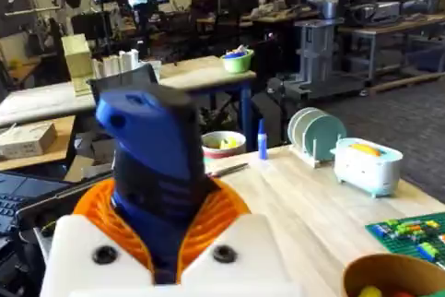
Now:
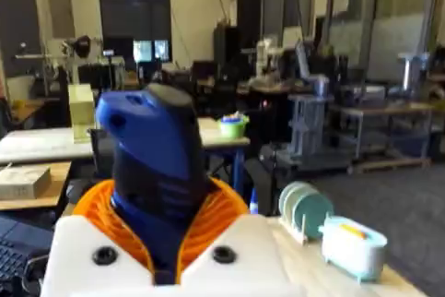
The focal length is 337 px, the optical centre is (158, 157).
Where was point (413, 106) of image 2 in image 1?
[430, 19]
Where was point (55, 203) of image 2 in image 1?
[63, 156]
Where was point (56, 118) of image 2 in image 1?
[55, 74]
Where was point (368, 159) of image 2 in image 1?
[381, 79]
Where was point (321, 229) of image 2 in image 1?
[332, 151]
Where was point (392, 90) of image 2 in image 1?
[407, 4]
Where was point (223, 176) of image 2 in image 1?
[231, 113]
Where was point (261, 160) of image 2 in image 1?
[269, 92]
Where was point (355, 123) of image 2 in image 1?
[367, 44]
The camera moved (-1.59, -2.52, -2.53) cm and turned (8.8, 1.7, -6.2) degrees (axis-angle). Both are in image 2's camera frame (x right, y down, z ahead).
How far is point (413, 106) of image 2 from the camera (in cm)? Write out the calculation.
Match in image 1: (430, 19)
Lens distortion: small
Without the rotation = (430, 19) rotated by (-8.8, -1.7, 6.2) degrees = (413, 106)
Disparity in x = 413 - 413 = 0 px, too small to triangulate
Depth by eye ≈ 389.5 cm
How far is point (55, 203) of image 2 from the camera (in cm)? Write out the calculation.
Match in image 1: (63, 156)
Lens distortion: small
Without the rotation = (63, 156) rotated by (-8.8, -1.7, 6.2) degrees = (49, 197)
Disparity in x = 49 - 55 = -6 px, too small to triangulate
Depth by eye ≈ 142.9 cm
